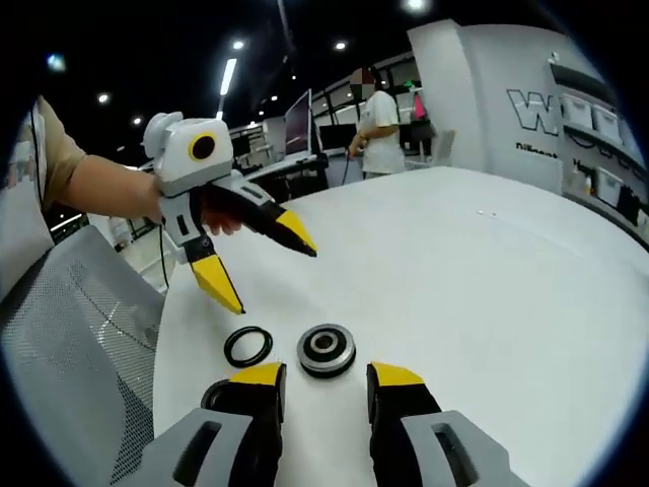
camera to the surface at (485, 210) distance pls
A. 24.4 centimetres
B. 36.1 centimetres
B
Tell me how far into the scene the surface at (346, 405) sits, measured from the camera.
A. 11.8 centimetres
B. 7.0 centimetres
A
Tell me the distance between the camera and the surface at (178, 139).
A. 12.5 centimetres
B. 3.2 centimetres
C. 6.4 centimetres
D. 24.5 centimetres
A
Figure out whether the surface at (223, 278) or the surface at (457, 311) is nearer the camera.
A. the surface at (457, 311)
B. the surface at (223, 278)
B
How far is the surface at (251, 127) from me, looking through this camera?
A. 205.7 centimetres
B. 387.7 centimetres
B
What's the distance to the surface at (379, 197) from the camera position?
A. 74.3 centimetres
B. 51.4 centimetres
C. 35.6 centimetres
B
